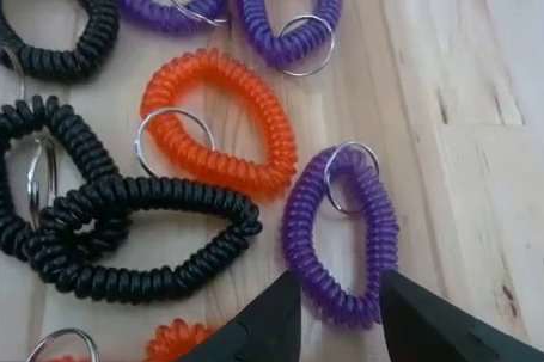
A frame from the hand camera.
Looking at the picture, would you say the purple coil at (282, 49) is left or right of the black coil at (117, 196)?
Right.
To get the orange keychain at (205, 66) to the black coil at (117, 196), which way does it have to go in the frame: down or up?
Down.
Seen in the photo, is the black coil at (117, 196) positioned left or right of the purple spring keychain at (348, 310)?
Left.
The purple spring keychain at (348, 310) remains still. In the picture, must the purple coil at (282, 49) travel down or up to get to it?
Down.
